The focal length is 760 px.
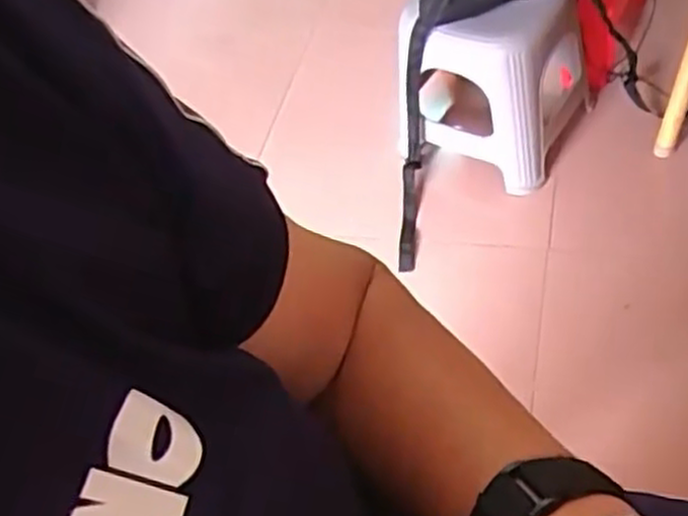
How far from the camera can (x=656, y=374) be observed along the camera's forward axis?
121.9 cm

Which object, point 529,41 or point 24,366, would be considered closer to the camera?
point 24,366

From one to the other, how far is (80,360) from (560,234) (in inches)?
47.34

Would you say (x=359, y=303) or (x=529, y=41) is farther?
(x=529, y=41)

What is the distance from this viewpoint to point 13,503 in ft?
0.640

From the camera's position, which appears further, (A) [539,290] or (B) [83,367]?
(A) [539,290]

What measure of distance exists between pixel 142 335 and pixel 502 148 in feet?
3.956

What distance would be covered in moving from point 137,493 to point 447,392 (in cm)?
15.8

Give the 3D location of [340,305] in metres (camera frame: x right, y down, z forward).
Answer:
(0.000, 0.021, 0.349)

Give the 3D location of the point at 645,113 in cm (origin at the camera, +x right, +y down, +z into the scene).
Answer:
(60.9, -29.5, 145.9)

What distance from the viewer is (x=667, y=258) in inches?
49.92

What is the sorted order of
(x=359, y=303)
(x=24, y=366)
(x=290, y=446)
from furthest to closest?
(x=359, y=303) → (x=290, y=446) → (x=24, y=366)

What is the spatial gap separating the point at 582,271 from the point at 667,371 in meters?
0.224

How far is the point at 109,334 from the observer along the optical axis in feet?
0.707

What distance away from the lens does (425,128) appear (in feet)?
4.717

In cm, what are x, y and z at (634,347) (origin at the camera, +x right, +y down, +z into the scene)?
(49.7, 15.3, 123.9)

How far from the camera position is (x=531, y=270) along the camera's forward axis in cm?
132.2

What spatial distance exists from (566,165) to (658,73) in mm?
356

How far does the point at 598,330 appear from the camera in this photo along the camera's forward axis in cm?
125.9

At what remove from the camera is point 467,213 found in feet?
4.688

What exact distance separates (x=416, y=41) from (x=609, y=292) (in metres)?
0.540

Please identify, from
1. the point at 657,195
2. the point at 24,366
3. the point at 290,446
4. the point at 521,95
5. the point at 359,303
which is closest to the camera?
the point at 24,366

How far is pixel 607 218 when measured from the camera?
4.353 ft
